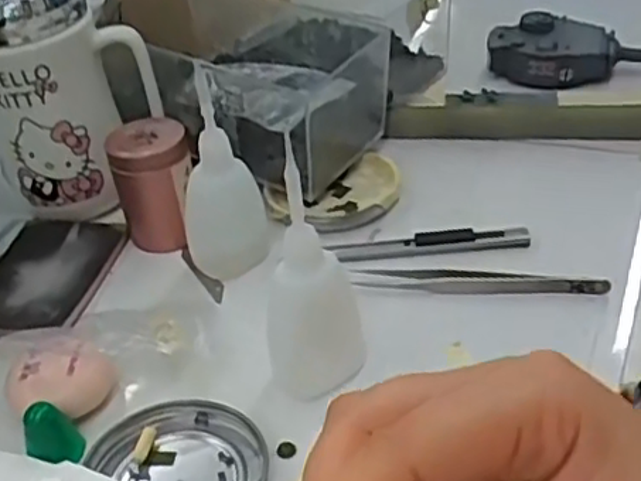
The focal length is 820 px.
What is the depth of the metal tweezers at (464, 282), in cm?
41.6
